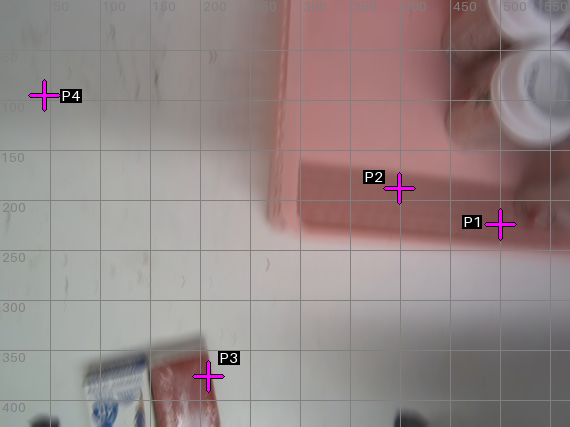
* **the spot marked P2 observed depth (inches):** 13.7
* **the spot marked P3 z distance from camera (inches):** 10.3
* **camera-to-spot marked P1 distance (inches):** 15.0
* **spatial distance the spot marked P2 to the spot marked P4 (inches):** 12.4
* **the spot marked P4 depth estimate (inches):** 10.1
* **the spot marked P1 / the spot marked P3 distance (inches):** 12.3
